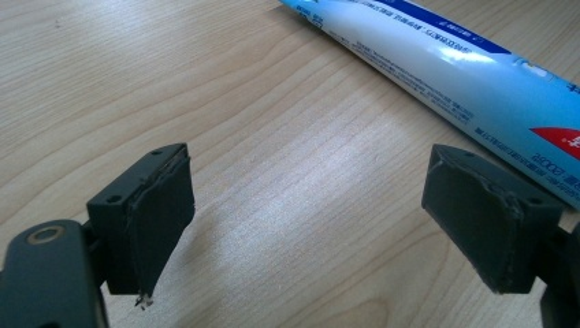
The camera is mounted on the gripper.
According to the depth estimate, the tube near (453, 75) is 12.8 cm from the camera.
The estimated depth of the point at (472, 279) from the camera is 11.4 cm.
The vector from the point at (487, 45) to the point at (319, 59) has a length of 7.9 cm.
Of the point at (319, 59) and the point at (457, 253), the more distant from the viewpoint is the point at (319, 59).
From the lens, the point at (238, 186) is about 12.6 cm away.
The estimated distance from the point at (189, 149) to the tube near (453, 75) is 12.0 cm.
